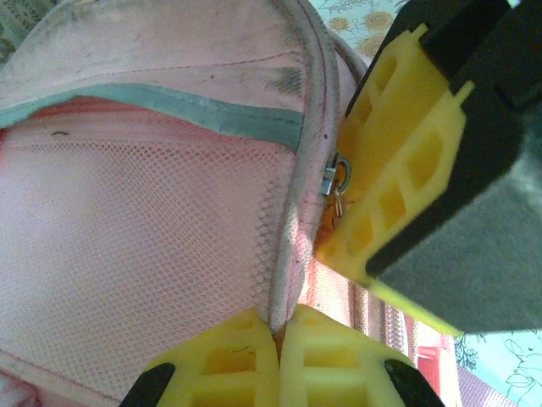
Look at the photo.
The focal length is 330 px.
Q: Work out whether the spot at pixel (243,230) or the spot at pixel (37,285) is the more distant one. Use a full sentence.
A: As for the spot at pixel (243,230) and the spot at pixel (37,285), the farther away is the spot at pixel (37,285).
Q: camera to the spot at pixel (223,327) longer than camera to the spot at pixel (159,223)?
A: no
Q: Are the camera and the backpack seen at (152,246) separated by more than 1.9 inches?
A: yes
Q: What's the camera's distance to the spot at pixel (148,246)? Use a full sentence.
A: The distance from the camera to the spot at pixel (148,246) is 4.3 inches.
